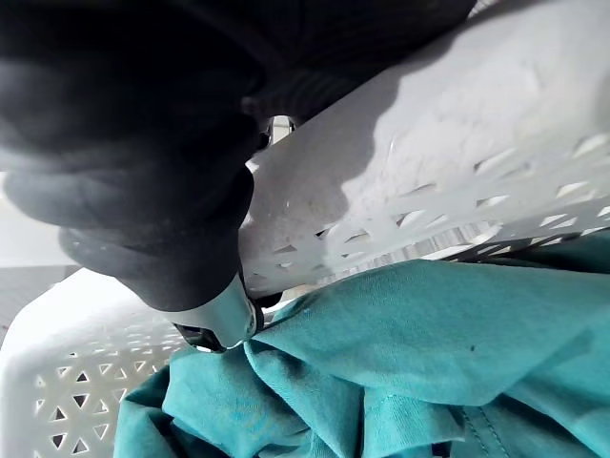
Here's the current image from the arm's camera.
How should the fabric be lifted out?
Grip a fold firmly and lift it slowly so it doesn't snag on the basket's rim.
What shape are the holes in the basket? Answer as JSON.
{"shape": "triangular"}
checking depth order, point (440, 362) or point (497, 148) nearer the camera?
Point (497, 148)
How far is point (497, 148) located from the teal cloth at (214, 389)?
Roughly 11.4 cm
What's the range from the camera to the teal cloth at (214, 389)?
Roughly 10.9 cm
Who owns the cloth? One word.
Unknown
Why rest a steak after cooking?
To help it keep its juices
